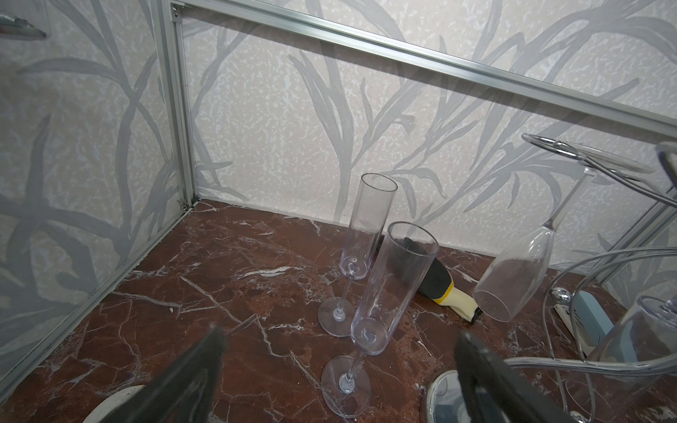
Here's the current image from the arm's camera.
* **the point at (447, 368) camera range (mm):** 378
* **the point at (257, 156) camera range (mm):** 586
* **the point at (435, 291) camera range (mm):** 482
